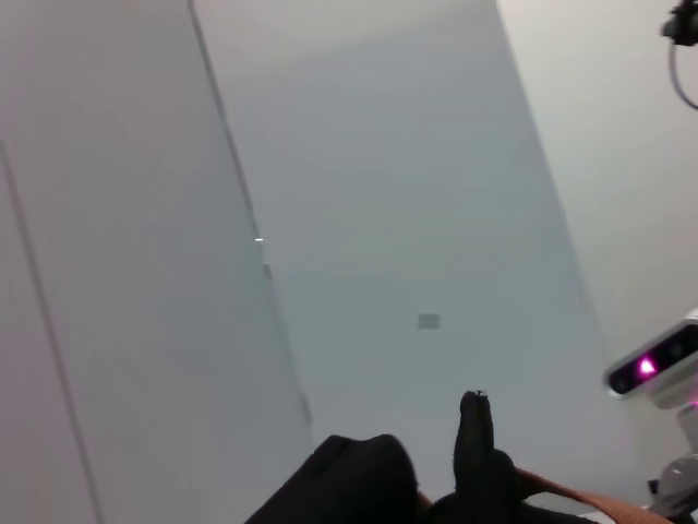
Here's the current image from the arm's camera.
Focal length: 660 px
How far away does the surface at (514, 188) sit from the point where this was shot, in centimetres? roughly 86.2 centimetres
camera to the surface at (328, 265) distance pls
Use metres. roughly 0.921 metres
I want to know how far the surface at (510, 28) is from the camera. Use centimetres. roughly 90.4 centimetres
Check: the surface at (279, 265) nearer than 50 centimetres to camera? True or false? false
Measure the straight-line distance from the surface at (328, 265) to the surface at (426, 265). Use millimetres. roughly 136 millimetres
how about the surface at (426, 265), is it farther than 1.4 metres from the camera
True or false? false
